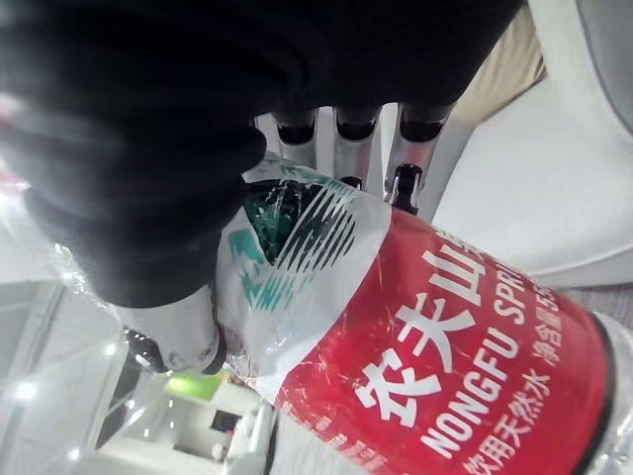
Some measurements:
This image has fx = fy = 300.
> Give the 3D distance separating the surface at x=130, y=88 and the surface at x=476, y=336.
85 millimetres
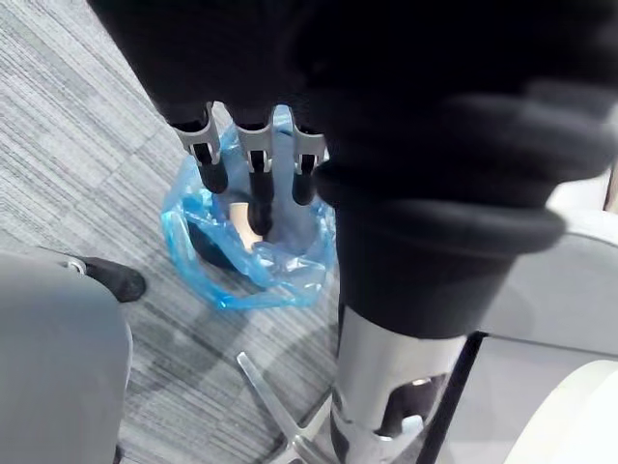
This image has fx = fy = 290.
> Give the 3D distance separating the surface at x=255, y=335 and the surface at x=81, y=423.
519 millimetres
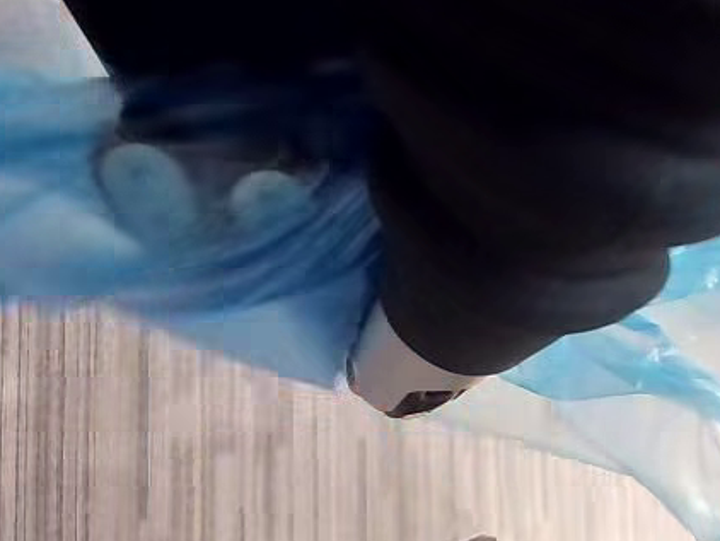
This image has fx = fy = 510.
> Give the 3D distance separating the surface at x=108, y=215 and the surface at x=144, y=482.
597 millimetres
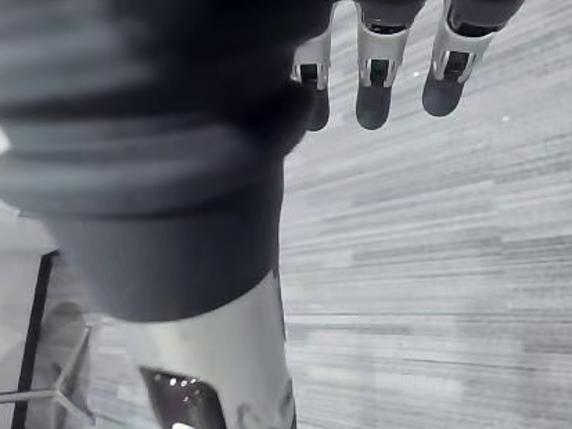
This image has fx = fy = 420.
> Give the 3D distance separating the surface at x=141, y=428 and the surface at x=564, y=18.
1428 millimetres
